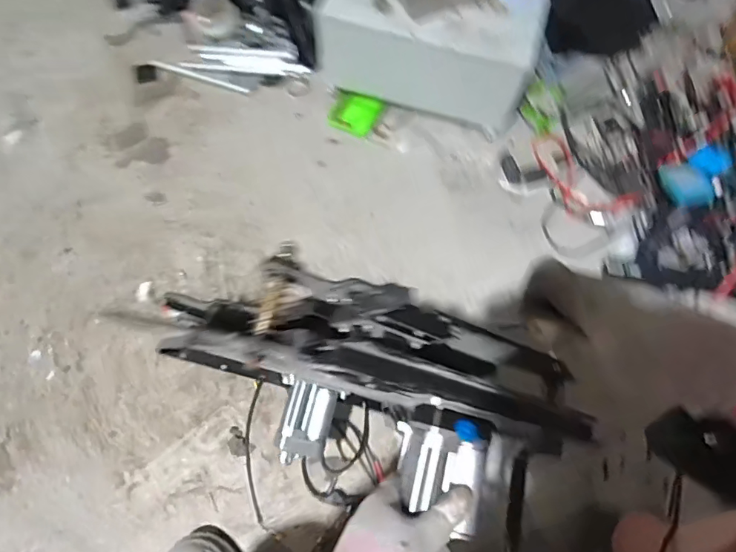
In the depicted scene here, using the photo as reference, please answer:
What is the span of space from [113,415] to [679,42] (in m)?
1.462

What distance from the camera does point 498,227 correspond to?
3.300 ft

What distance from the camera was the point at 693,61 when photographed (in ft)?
3.742

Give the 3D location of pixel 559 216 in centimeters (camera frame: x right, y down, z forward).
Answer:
(40.3, -12.6, 100.5)

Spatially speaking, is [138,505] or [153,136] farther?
[153,136]

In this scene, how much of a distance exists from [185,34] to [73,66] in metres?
0.271

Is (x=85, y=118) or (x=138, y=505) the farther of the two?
(x=85, y=118)

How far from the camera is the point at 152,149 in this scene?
1.065m

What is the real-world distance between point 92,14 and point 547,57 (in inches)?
44.56

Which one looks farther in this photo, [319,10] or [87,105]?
[87,105]

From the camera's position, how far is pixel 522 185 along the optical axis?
3.377ft

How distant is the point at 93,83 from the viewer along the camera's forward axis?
111.4cm

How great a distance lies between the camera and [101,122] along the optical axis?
1.074m

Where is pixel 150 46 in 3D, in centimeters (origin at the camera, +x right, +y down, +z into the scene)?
(-53.3, -56.2, 116.7)

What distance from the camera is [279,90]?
3.630ft

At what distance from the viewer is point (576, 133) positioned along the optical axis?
42.64 inches

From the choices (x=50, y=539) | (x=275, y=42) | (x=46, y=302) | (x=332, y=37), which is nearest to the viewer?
(x=50, y=539)

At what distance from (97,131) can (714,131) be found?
1336mm

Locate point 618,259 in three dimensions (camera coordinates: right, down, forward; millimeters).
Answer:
(492, -33, 936)

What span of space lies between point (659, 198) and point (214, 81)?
102.1 cm

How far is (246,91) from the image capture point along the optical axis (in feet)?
3.625

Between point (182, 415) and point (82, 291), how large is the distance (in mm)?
320

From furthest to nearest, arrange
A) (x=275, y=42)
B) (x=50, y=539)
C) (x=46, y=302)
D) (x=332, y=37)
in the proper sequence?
(x=275, y=42), (x=332, y=37), (x=46, y=302), (x=50, y=539)
